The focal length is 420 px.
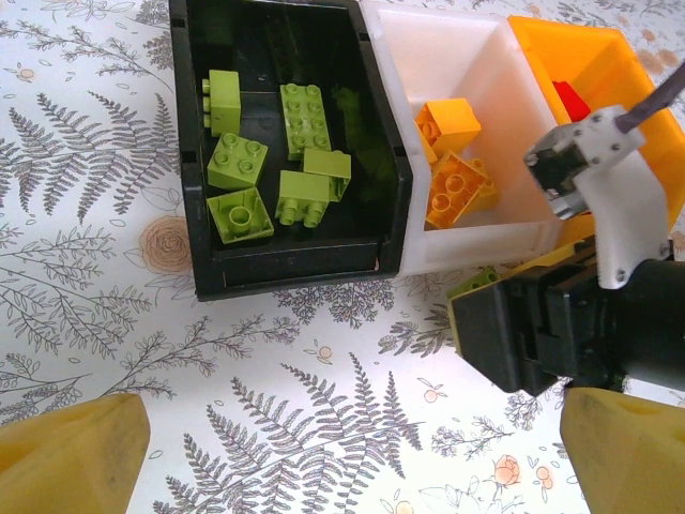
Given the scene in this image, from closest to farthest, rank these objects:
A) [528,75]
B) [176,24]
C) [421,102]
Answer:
[176,24], [528,75], [421,102]

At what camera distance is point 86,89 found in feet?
0.943

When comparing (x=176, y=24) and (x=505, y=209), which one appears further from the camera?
(x=505, y=209)

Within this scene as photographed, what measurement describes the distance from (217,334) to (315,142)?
150 mm

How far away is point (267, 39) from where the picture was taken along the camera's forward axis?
11.00 inches

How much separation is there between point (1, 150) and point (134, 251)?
0.105m

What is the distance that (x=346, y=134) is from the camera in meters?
0.294

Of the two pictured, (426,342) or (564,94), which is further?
(564,94)

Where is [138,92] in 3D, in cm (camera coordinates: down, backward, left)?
(-11.9, -29.8, 14.9)

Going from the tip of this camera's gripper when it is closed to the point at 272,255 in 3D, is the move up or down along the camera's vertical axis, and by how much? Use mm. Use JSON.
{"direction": "up", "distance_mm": 36}

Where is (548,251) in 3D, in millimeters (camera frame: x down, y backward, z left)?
(-5, -294, -143)

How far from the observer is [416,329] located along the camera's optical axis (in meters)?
0.282

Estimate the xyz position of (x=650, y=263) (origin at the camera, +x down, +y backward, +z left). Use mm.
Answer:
(3, -179, -132)

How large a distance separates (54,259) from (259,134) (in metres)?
0.155

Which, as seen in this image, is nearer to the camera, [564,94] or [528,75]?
[528,75]

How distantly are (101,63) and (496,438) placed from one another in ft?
1.235

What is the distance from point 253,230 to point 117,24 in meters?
0.207

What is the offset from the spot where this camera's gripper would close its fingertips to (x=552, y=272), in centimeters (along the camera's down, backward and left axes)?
(-2.7, -10.1, -9.5)

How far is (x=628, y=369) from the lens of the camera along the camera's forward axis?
0.181 meters

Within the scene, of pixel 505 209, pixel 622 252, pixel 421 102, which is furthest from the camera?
pixel 421 102

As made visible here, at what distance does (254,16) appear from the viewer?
0.262 m

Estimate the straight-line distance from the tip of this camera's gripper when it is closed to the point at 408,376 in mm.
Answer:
183

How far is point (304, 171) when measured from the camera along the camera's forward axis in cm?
26.8

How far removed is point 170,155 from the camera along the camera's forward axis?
28.4 cm

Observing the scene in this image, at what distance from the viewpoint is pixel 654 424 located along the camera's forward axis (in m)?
0.071

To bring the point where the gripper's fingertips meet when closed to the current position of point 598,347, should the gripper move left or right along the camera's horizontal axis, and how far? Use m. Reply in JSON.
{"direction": "right", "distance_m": 0.109}

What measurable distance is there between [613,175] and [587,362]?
0.271ft
